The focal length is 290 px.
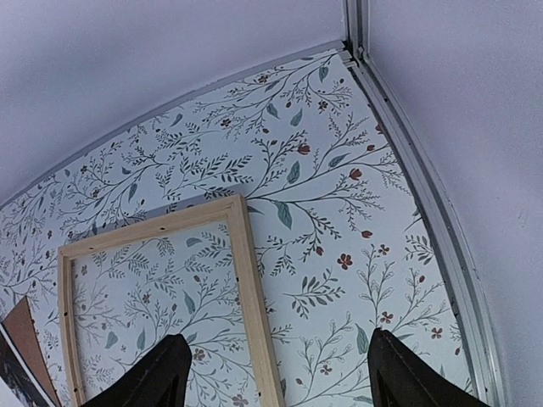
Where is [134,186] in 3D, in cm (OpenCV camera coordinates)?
(-21.6, -2.5, 41.7)

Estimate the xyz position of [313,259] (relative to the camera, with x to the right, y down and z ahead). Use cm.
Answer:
(4.5, 6.5, 32.0)

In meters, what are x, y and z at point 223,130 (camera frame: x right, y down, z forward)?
(-0.072, -0.104, 0.408)

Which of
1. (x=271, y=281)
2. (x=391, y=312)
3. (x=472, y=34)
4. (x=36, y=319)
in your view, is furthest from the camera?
(x=36, y=319)

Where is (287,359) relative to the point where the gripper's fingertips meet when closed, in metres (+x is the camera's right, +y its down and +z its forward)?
(0.014, 0.122, 0.196)

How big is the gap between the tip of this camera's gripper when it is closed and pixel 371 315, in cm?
22.9

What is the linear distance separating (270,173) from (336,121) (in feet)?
0.369

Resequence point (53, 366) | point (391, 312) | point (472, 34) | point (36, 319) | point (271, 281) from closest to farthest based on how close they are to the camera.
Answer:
point (472, 34)
point (391, 312)
point (271, 281)
point (53, 366)
point (36, 319)

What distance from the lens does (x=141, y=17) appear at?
31.1 cm

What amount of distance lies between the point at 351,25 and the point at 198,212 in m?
0.369

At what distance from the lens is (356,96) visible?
14.76 inches

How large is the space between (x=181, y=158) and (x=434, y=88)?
0.352 metres

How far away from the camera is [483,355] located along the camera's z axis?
0.806 ft

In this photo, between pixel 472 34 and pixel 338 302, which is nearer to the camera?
pixel 472 34

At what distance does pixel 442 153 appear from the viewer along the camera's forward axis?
0.309 m

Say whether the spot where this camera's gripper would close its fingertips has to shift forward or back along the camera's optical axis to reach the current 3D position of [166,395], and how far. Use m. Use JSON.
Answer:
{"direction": "back", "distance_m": 0.018}

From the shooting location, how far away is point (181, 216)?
1.144ft

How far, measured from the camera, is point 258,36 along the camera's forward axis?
398 millimetres

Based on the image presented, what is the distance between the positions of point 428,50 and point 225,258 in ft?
1.115

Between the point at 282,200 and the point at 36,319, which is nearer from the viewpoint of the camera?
the point at 282,200

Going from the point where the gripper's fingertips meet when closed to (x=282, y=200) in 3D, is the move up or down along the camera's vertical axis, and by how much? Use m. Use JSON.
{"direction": "up", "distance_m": 0.054}

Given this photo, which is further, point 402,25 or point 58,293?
point 58,293

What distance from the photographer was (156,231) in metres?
0.358

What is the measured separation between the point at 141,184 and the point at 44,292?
11.63 inches

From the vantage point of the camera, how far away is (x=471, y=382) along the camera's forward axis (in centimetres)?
22.7

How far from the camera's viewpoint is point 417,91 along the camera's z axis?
32.4 centimetres

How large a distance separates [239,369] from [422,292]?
0.223 meters
